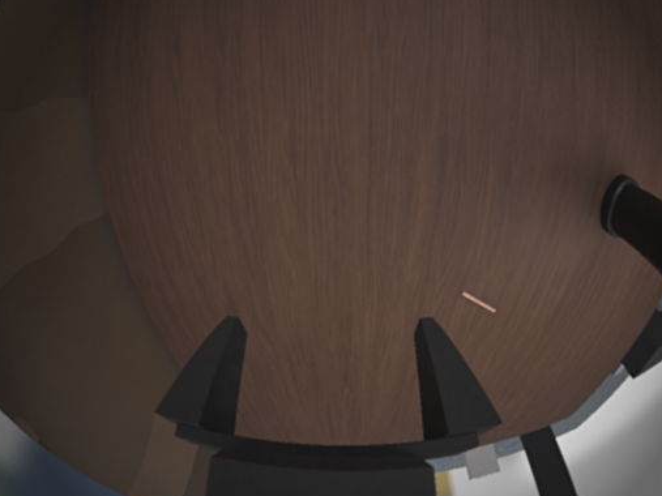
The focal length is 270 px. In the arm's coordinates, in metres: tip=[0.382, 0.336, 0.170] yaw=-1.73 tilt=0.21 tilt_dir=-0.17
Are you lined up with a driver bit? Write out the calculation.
Driver bit: at (478, 302)
Where the gripper would land: (337, 209)
Offset right in the picture: about 0.175 m
Offset up in the picture: about -0.118 m
Picture right, in the arm's axes = (cos(yaw), sin(yaw)) = (cos(-1.73), sin(-1.73)) = (-0.159, -0.987)
Picture up, in the arm's axes = (-sin(yaw), cos(yaw)) = (0.987, -0.159)
Move = offset right * picture right + offset up * picture up = 0.175 * (-0.159, -0.987) + (-0.118) * (0.987, -0.159) = (-0.144, -0.154) m
Goal = tip + move = (0.382, 0.336) + (-0.144, -0.154) = (0.238, 0.182) m
Length of the move = sqrt((-0.144)^2 + (-0.154)^2) = 0.211 m
Lined up (within 0.02 m)? 0.211 >= 0.02, so no
